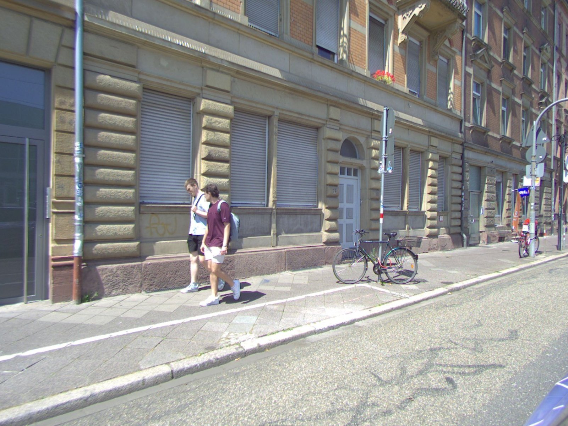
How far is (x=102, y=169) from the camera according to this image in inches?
216

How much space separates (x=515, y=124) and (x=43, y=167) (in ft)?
65.1

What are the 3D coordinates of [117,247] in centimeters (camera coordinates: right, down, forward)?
(-265, 54, 562)

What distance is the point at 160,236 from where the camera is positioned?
6253mm

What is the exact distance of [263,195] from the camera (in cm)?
790

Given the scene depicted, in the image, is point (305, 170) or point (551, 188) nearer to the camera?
point (305, 170)

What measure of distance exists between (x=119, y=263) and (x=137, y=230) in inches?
23.1

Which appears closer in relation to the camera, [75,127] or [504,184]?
[75,127]

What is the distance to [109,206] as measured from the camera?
557 centimetres

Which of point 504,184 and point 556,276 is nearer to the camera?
point 556,276

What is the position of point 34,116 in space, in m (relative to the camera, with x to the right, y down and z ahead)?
(-3.66, -1.37, 5.16)

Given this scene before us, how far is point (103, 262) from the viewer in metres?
5.54

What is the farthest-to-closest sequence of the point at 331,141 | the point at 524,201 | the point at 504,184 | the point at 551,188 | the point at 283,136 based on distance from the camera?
the point at 551,188, the point at 524,201, the point at 504,184, the point at 331,141, the point at 283,136

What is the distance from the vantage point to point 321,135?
28.9 feet

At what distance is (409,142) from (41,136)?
387 inches

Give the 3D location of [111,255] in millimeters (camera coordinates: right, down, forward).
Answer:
(-2745, 657, 5624)

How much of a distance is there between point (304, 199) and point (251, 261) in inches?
88.3

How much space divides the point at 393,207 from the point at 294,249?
15.2 ft

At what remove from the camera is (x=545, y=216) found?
68.9ft

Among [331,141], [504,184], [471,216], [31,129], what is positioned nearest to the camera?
[31,129]

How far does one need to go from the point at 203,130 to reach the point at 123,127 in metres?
1.44

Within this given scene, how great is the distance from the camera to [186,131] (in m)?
6.69

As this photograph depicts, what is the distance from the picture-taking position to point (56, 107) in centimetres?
513
